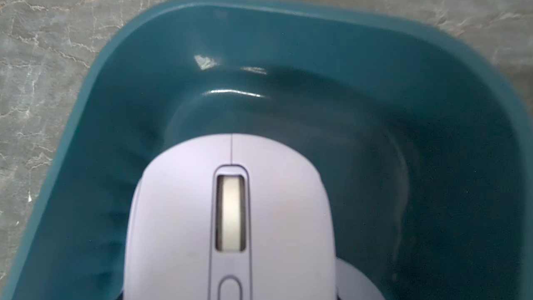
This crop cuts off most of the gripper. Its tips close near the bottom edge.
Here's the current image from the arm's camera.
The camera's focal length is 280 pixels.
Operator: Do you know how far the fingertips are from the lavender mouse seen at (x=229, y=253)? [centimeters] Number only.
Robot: 4
